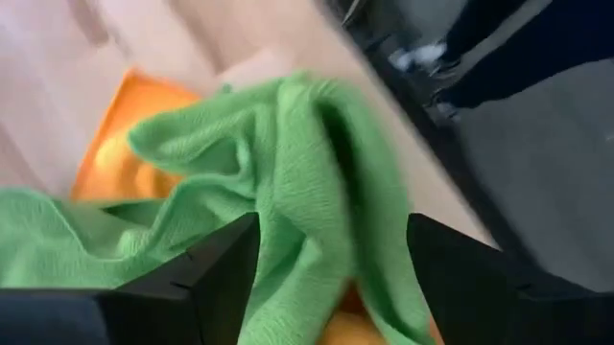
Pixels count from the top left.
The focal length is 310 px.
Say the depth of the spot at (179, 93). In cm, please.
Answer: about 20.5cm
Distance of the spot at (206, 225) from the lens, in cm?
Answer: about 16.9cm
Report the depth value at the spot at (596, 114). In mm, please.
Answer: about 1196mm
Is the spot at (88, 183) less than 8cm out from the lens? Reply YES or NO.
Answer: NO
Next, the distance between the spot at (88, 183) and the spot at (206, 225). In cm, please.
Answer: about 8.3cm
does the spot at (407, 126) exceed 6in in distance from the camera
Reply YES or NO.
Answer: YES
